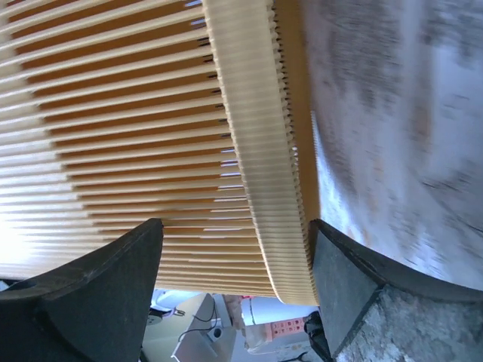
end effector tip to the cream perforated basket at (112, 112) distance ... 7.1 cm
